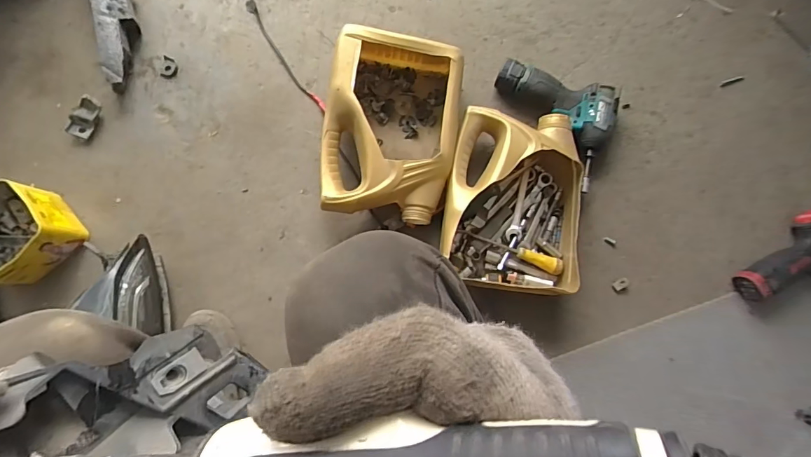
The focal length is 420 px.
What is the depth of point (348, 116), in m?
0.634
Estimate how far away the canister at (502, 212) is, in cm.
68.9
